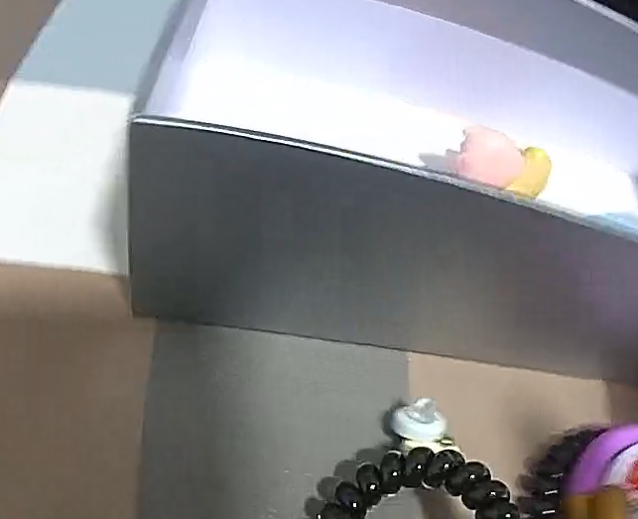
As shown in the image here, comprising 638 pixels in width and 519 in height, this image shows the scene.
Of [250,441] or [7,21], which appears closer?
[250,441]

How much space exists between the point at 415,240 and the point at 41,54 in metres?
0.144

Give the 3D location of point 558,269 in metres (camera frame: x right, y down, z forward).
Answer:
(0.048, 0.001, 0.119)

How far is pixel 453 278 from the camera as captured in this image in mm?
124

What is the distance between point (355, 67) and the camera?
192 millimetres

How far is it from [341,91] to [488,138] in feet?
0.175

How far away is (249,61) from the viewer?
7.52 inches

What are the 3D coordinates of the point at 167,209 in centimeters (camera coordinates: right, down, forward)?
(-2.7, -1.0, 10.9)

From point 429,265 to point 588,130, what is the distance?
0.123 metres

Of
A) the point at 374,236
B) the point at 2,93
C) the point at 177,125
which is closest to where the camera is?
the point at 177,125

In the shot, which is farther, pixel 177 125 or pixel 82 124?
pixel 82 124

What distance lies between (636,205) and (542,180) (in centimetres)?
6.4

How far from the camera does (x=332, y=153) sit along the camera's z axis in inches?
3.80

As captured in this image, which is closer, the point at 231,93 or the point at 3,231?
the point at 3,231

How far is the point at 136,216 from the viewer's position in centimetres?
11.0

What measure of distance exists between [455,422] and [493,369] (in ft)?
0.067

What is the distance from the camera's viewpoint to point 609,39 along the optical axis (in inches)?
6.79

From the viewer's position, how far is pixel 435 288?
0.127 m

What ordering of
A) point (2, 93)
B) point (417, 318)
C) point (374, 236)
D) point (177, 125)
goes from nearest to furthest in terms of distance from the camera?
point (177, 125), point (374, 236), point (417, 318), point (2, 93)

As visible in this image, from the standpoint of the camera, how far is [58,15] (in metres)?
0.191

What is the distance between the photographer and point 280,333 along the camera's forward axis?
147mm

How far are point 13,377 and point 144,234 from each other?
0.155 feet

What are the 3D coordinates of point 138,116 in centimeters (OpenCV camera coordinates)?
(-2.8, -2.3, 9.1)
